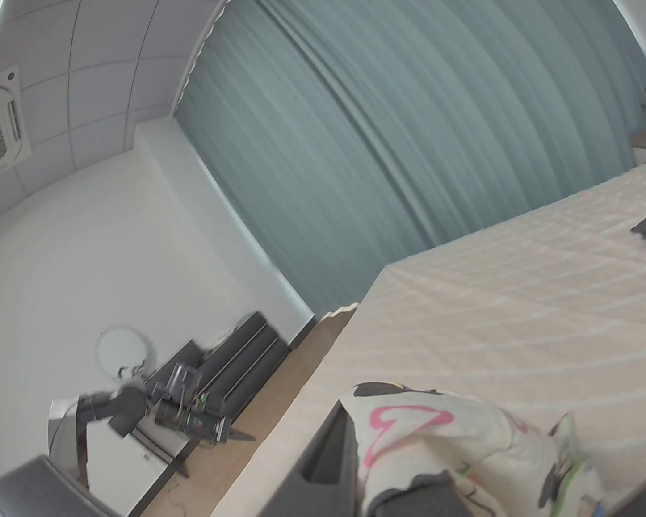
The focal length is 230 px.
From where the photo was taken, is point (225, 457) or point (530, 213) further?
point (225, 457)

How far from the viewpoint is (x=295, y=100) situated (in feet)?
4.70

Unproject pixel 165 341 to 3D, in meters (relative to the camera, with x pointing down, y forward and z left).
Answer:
(0.735, 1.879, 1.494)

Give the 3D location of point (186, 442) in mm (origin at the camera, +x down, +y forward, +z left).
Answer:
(1651, 1626, 1347)

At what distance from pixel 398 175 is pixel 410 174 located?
73 millimetres

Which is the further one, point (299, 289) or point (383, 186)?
point (299, 289)

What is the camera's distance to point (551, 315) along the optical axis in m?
0.34

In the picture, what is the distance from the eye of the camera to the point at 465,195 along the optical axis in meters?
1.13

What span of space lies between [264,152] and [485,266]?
178.5cm

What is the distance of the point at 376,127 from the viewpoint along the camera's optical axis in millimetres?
1239

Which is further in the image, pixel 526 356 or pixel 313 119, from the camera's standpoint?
pixel 313 119

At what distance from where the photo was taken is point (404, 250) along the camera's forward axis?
1.52 m

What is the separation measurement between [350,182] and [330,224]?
0.39 metres

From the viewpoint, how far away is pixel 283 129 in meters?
1.60

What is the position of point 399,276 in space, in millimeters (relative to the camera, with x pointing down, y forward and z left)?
(89, 1119, -383)

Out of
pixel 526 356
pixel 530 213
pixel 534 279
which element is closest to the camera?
pixel 526 356

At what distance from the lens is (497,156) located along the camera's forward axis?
36.91 inches

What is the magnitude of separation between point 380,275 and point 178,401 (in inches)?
45.63

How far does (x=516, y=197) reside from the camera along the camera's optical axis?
0.96 metres

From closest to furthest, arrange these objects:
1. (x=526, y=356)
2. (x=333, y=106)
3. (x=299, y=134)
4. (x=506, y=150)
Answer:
(x=526, y=356) → (x=506, y=150) → (x=333, y=106) → (x=299, y=134)

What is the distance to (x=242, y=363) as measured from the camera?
1964 millimetres

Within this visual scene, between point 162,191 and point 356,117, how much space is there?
6.875 ft

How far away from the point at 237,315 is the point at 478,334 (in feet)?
7.65
